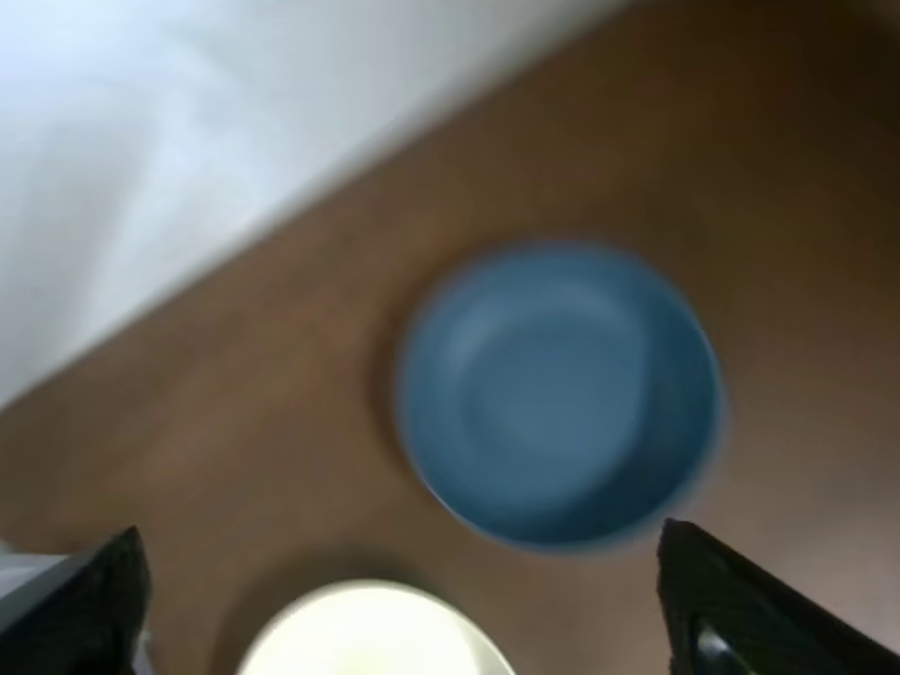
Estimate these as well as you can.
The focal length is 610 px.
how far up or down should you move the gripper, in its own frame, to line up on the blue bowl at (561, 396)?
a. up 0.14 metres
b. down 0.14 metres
b. down 0.14 metres
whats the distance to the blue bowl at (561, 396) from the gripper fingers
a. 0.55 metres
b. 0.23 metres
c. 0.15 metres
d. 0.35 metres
d. 0.35 metres
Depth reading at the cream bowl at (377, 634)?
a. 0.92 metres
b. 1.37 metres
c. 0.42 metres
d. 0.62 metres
c. 0.42 metres
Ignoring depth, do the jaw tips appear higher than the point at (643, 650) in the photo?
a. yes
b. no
a. yes
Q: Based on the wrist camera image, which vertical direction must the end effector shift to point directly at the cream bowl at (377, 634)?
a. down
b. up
a. down
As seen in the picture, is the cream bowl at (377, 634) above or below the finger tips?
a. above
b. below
b. below
